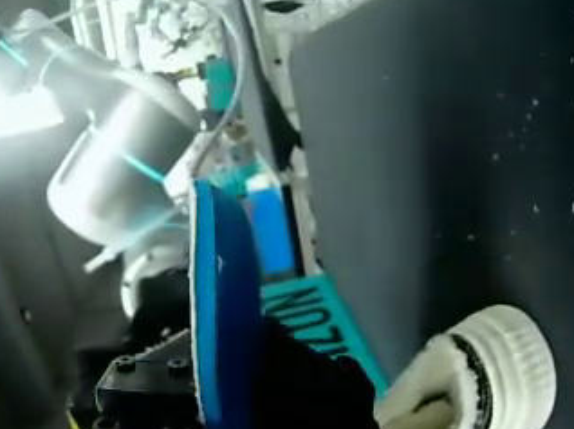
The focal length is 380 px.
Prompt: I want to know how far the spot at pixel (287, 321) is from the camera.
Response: 1.9 feet

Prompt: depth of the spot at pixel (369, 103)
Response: 1.1 feet

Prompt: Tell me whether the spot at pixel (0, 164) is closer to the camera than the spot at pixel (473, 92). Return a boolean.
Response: False

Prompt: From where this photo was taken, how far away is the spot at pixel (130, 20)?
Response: 6.1 feet

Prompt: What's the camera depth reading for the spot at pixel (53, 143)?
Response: 12.6 feet

